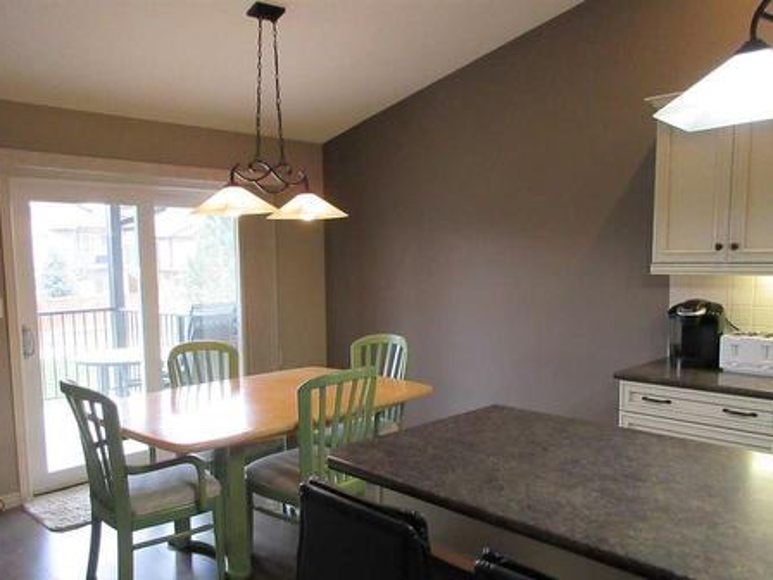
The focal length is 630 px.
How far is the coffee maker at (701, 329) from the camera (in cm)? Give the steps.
Opposite edges: (697, 298), (697, 368)
True span ≈ 35.0 cm
Span in pixels = 368 − 298 = 70 px
Depth = focal length × true span ÷ span in pixels = 630 × 35.0 ÷ 70 = 315.0 cm
